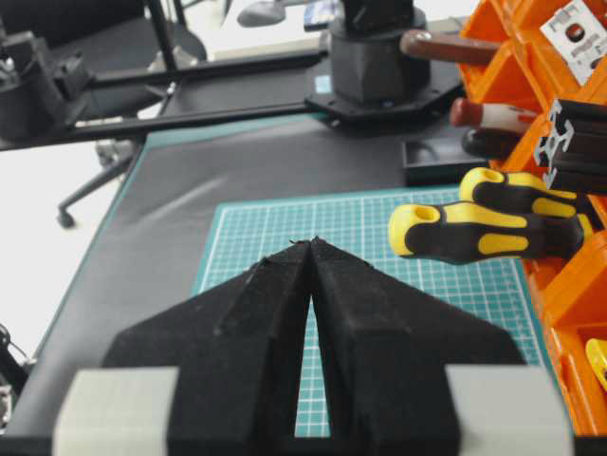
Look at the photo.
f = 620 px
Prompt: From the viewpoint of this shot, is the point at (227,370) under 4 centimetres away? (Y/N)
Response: N.

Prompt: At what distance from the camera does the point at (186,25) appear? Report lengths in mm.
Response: 1875 millimetres.

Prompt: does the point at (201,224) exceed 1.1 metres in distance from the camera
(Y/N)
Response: N.

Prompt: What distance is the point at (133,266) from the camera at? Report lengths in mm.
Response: 581 millimetres.

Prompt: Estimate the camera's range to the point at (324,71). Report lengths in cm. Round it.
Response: 82 centimetres.

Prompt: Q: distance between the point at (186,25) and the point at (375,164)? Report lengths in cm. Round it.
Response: 141 centimetres.

